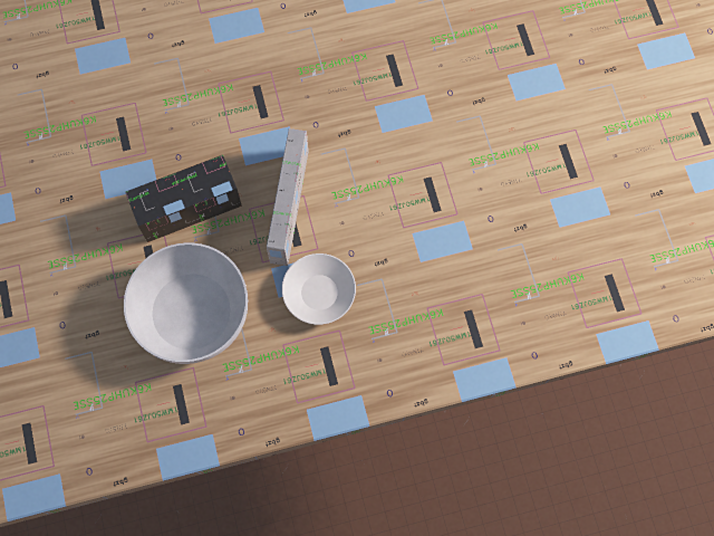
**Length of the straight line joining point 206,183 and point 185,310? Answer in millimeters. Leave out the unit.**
141

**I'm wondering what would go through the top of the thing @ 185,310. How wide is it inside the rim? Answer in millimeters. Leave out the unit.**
126

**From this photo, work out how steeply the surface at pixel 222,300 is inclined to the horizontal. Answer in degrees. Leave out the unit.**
2

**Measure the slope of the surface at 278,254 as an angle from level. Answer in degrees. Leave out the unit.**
89

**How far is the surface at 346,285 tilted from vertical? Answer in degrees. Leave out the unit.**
52

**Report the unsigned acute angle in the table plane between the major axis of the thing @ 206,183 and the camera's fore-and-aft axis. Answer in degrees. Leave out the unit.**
66

